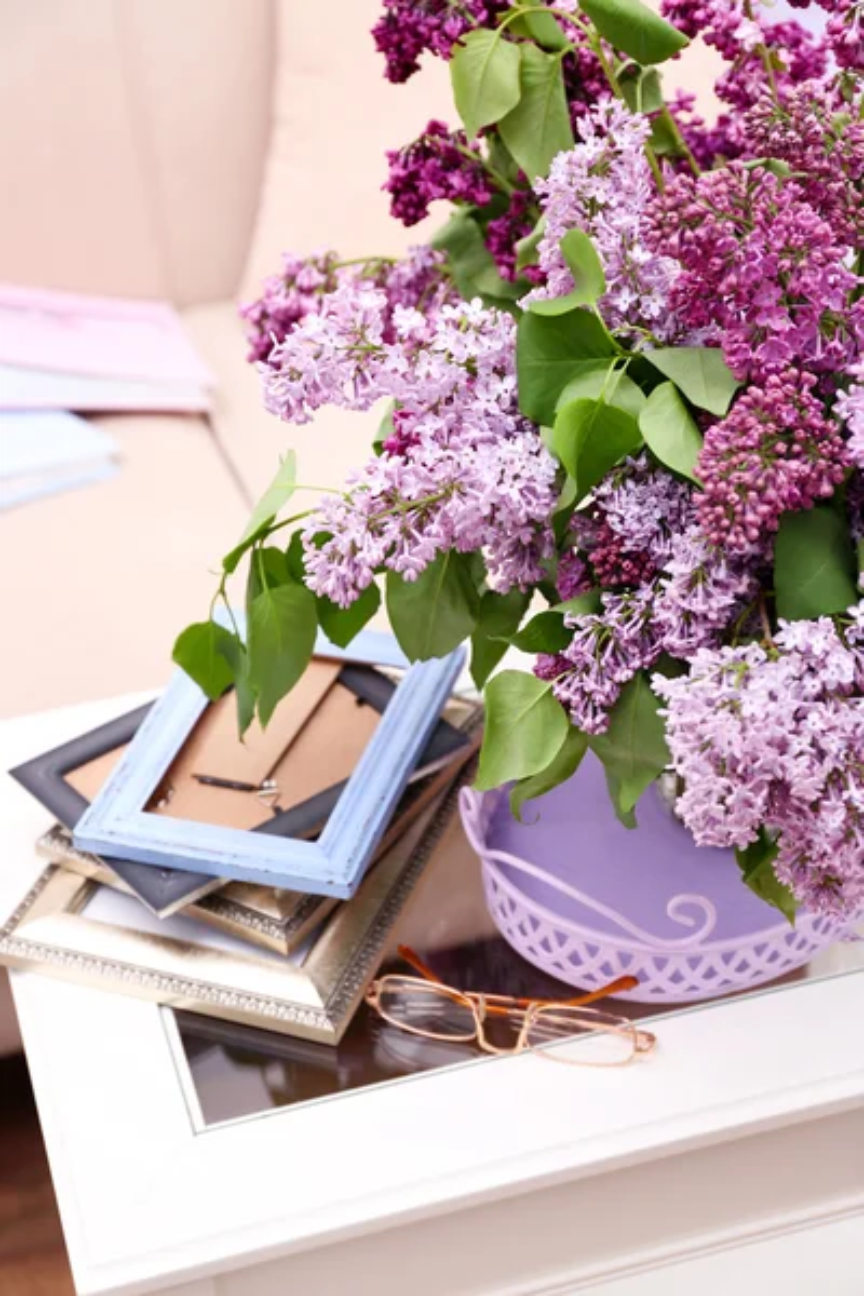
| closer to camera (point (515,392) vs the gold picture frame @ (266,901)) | Point (515,392). |
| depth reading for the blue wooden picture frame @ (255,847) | 1081mm. |
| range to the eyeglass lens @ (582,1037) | 1049mm. |
